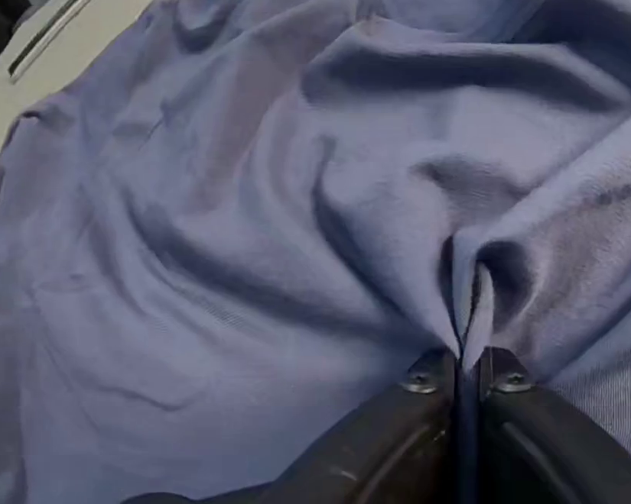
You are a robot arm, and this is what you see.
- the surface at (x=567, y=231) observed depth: 10 cm
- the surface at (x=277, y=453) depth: 13 cm
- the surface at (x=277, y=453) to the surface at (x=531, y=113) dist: 14 cm
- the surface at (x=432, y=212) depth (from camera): 12 cm
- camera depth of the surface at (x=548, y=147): 12 cm
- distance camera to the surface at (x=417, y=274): 11 cm
